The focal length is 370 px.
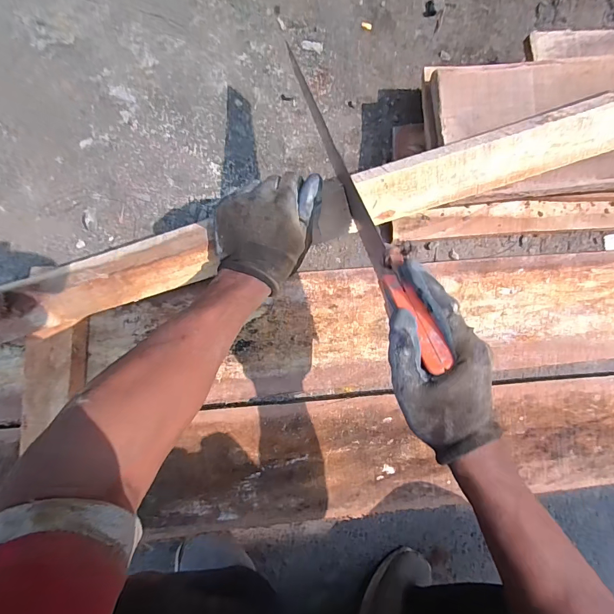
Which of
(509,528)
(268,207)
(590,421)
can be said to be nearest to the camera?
(509,528)

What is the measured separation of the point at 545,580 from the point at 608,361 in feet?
1.558

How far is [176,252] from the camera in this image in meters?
0.450

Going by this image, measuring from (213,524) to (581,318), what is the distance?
65.1 centimetres

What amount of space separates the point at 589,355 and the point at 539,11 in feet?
1.776

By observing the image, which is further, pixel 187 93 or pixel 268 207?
pixel 187 93

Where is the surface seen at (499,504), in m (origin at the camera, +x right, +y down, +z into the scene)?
(0.143, 0.147, 0.245)

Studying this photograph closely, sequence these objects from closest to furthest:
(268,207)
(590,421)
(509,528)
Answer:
1. (509,528)
2. (268,207)
3. (590,421)

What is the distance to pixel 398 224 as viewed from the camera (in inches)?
22.46

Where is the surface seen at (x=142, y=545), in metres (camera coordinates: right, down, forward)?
(-0.239, 0.353, 0.536)

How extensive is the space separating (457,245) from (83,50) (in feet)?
1.975

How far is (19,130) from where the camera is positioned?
1.952ft

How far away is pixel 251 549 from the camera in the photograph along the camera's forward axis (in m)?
0.540

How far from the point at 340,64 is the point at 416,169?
0.910ft

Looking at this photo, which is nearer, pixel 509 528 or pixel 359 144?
pixel 509 528

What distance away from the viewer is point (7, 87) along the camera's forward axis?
1.930ft

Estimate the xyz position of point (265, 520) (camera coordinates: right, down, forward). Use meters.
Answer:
(-0.059, 0.321, 0.528)

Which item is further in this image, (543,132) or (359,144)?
(359,144)

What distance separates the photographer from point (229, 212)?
406 mm

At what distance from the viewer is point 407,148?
56.3 cm

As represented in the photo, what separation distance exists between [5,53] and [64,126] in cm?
11.1

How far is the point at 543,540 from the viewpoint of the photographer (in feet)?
0.781

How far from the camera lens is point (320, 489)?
53.0 centimetres
